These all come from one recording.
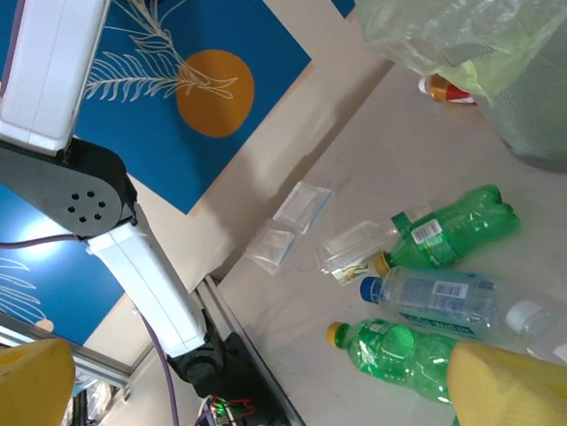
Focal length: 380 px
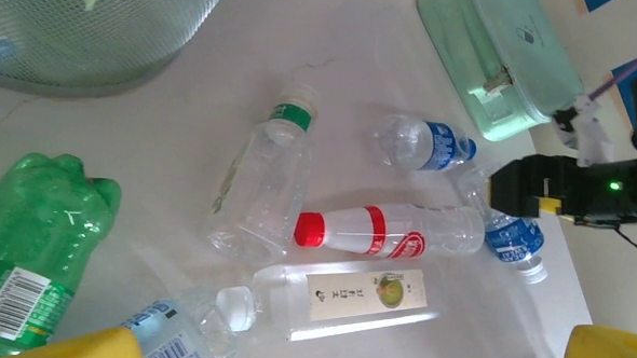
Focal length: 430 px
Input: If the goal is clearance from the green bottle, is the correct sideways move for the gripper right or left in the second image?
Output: right
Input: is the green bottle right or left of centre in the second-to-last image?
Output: right
